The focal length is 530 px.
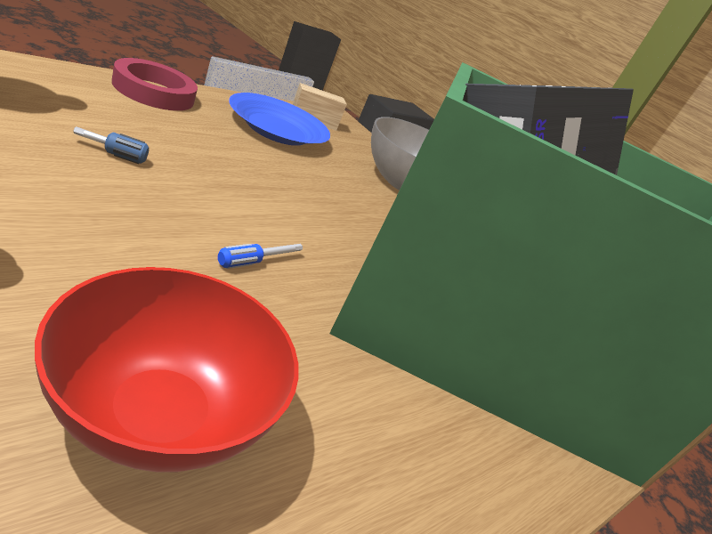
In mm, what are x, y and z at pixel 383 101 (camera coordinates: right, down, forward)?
(91, -556, 1786)

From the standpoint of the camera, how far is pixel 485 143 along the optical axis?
1.180 feet

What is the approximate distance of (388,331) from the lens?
446 millimetres

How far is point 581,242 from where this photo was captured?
0.375 m

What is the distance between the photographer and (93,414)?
0.309m

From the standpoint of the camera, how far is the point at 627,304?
0.388 meters

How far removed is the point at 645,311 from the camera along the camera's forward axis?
38.7 centimetres

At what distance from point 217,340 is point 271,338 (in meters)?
0.043

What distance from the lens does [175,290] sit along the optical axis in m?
0.366

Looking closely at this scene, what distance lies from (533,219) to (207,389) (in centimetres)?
25.4

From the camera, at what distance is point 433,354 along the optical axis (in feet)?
1.465

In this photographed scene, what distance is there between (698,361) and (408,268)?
0.226 meters

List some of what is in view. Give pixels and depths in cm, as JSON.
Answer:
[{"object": "plate", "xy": [279, 119], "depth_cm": 82.9}, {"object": "screwdriver", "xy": [119, 145], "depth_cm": 54.7}, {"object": "block", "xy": [320, 105], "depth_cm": 87.5}]

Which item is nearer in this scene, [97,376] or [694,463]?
[97,376]

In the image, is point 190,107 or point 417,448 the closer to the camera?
point 417,448

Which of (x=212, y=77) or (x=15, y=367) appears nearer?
(x=15, y=367)

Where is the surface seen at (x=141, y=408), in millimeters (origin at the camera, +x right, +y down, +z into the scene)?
(-132, 87, 326)

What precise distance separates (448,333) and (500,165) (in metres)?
0.145
